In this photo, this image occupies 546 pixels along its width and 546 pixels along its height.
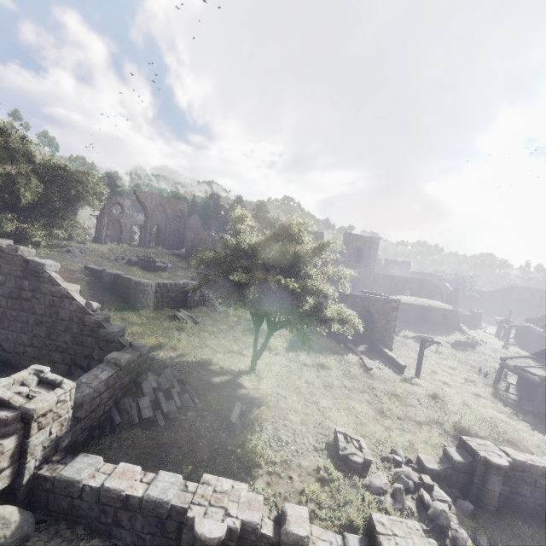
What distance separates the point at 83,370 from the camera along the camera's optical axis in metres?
11.8

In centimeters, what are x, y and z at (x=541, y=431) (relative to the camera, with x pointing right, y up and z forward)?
(1798, -1061, 1830)

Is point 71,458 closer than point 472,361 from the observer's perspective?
Yes

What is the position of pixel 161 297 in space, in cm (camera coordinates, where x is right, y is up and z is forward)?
(-954, -208, 2339)

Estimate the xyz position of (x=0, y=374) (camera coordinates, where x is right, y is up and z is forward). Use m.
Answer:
(-11.37, -4.22, 11.38)

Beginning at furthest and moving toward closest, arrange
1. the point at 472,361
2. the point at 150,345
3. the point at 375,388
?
the point at 472,361
the point at 375,388
the point at 150,345

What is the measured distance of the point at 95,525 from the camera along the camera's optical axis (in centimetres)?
677

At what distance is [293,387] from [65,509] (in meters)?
11.6

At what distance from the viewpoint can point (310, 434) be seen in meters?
12.3

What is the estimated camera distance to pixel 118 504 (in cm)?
666

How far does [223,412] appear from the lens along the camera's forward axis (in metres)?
12.5

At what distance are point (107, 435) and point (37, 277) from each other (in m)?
7.36

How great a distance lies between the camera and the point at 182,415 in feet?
38.5

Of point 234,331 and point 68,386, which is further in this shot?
point 234,331

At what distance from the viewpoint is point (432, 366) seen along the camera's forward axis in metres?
25.9

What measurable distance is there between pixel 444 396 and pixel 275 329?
39.5ft

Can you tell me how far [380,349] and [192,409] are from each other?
18796 millimetres

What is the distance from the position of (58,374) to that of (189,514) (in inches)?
366

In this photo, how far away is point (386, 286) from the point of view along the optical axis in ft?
154

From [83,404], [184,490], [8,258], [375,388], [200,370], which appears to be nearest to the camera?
[184,490]

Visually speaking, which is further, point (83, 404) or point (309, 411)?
point (309, 411)

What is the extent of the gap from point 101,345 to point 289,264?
31.8 ft

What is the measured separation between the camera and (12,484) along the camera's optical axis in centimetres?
658
